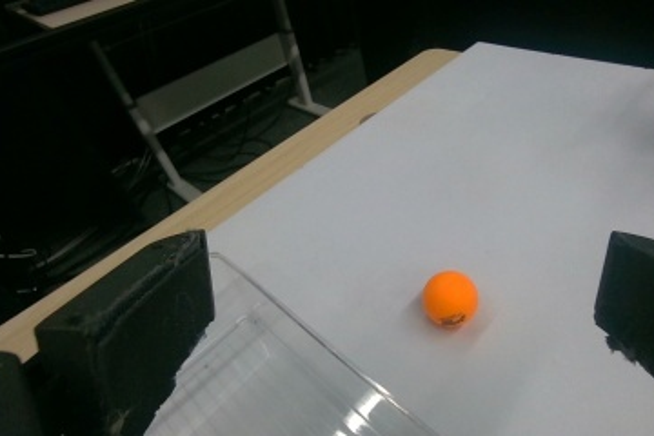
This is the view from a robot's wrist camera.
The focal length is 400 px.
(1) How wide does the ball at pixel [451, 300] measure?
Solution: 4.1 cm.
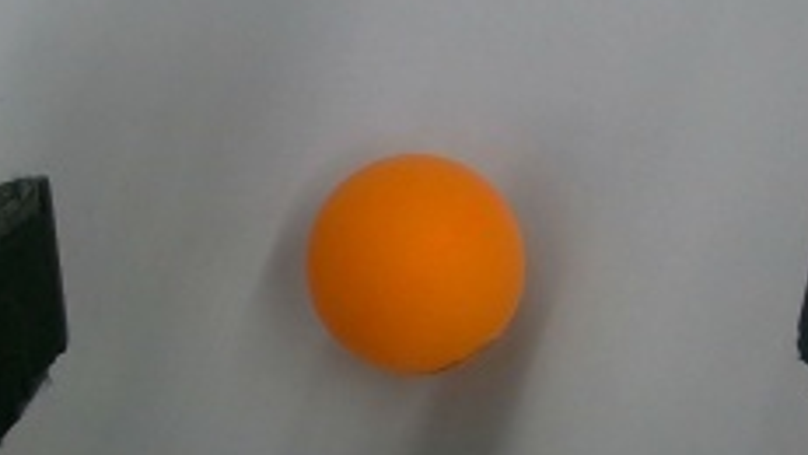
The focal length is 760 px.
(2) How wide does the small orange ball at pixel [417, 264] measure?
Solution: 4.2 cm.
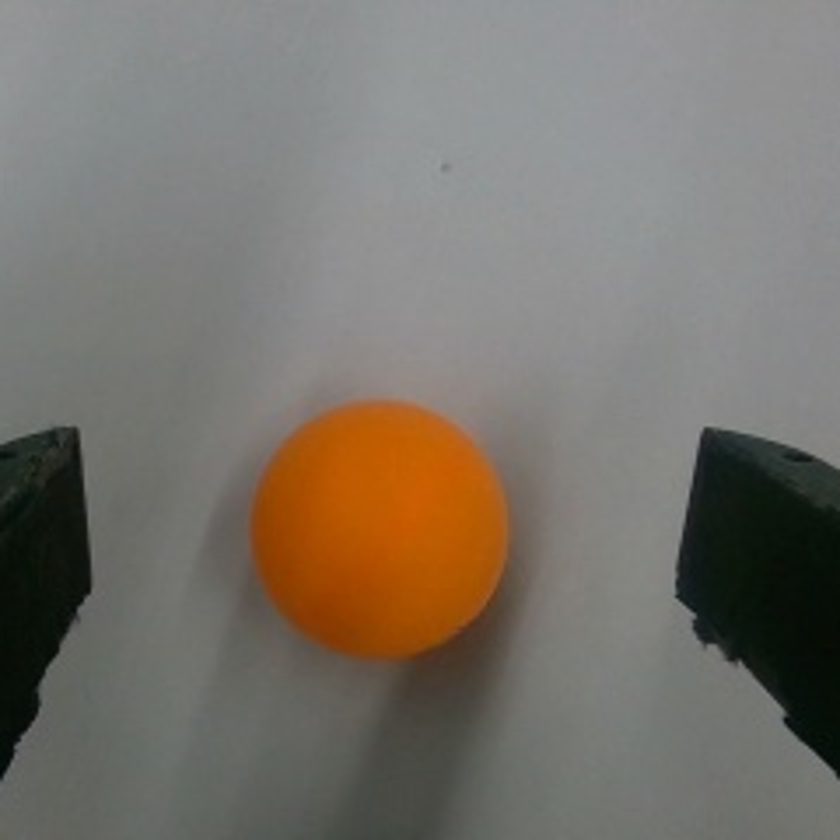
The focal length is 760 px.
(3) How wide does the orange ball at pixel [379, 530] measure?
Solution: 4.2 cm.
